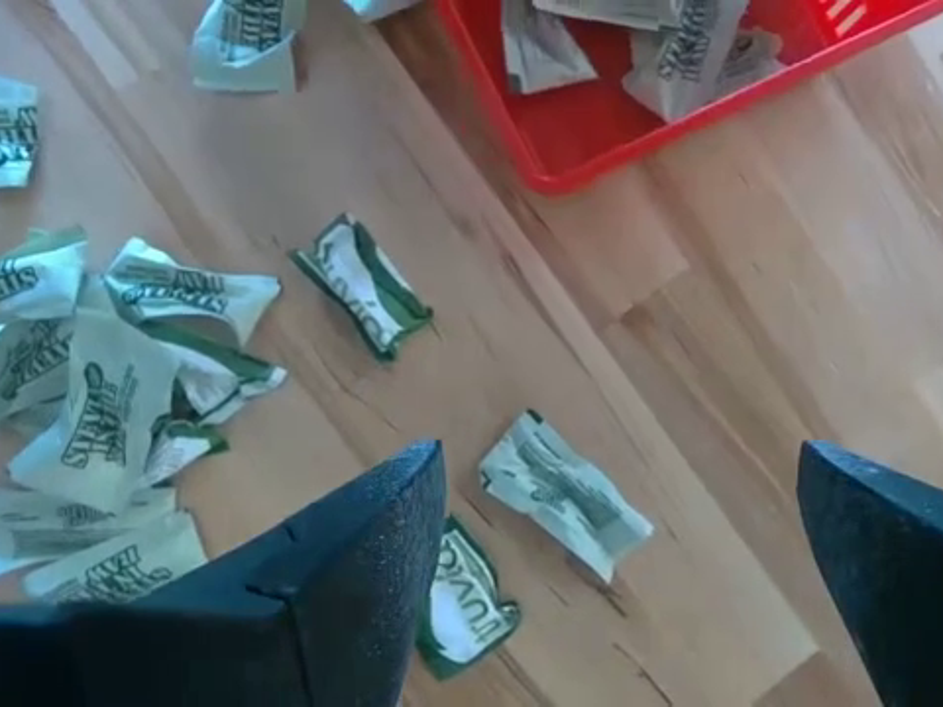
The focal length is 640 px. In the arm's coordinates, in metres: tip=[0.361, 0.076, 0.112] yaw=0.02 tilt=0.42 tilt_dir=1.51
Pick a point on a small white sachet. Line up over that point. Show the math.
Small white sachet: at (112, 572)
Where the gripper would land: (587, 428)
Offset right in the image ≈ -0.155 m
Offset up in the image ≈ -0.046 m
Image right, in the arm's axes = (cos(yaw), sin(yaw)) = (cos(0.02), sin(0.02)) = (1.000, 0.020)
Image up, in the arm's axes = (-sin(yaw), cos(yaw)) = (-0.020, 1.000)
Move = offset right × image right + offset up × image up = -0.155 × (1.000, 0.020) + (-0.046) × (-0.020, 1.000) = (-0.154, -0.049) m
Goal = tip + move = (0.361, 0.076) + (-0.154, -0.049) = (0.207, 0.027) m
Length of the move = √((-0.154)² + (-0.049)²) = 0.162 m
Already lined up (within 0.02 m)? 0.162 ≥ 0.02, so no
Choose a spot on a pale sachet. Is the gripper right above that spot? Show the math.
Pale sachet: at (549, 484)
Where the gripper would land: (587, 428)
Offset right in the image ≈ -0.013 m
Offset up in the image ≈ -0.019 m
Image right, in the arm's axes = (cos(yaw), sin(yaw)) = (cos(0.02), sin(0.02)) = (1.000, 0.020)
Image up, in the arm's axes = (-sin(yaw), cos(yaw)) = (-0.020, 1.000)
Move = offset right × image right + offset up × image up = -0.013 × (1.000, 0.020) + (-0.019) × (-0.020, 1.000) = (-0.013, -0.019) m
Goal = tip + move = (0.361, 0.076) + (-0.013, -0.019) = (0.348, 0.057) m
Length of the move = √((-0.013)² + (-0.019)²) = 0.023 m
Lined up (within 0.02 m)? 0.023 ≥ 0.02, so no
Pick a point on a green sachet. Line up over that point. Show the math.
Green sachet: at (348, 266)
Where the gripper would land: (587, 428)
Offset right in the image ≈ -0.082 m
Offset up in the image ≈ 0.056 m
Image right, in the arm's axes = (cos(yaw), sin(yaw)) = (cos(0.02), sin(0.02)) = (1.000, 0.020)
Image up, in the arm's axes = (-sin(yaw), cos(yaw)) = (-0.020, 1.000)
Move = offset right × image right + offset up × image up = -0.082 × (1.000, 0.020) + 0.056 × (-0.020, 1.000) = (-0.083, 0.054) m
Goal = tip + move = (0.361, 0.076) + (-0.083, 0.054) = (0.278, 0.130) m
Length of the move = √((-0.083)² + 0.054²) = 0.099 m
Already lined up (within 0.02 m)? 0.099 ≥ 0.02, so no
